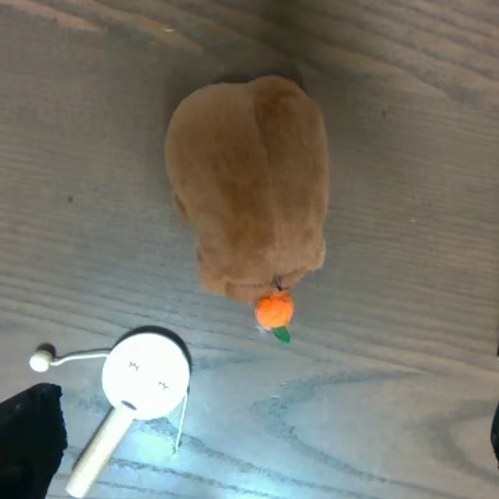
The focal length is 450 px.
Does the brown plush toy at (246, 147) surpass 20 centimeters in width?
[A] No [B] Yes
A

